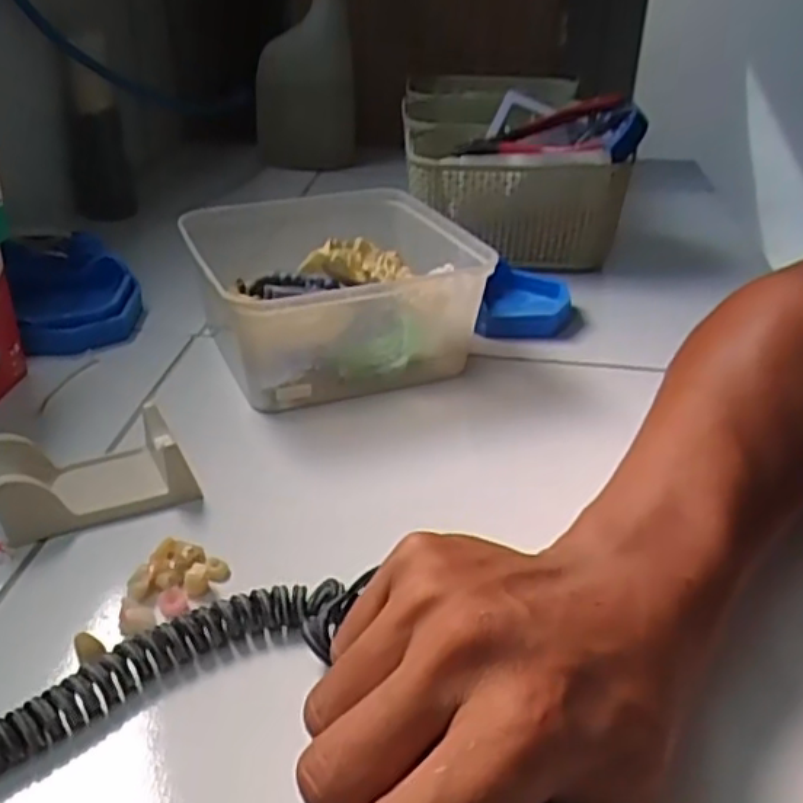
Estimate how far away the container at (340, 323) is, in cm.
53.1
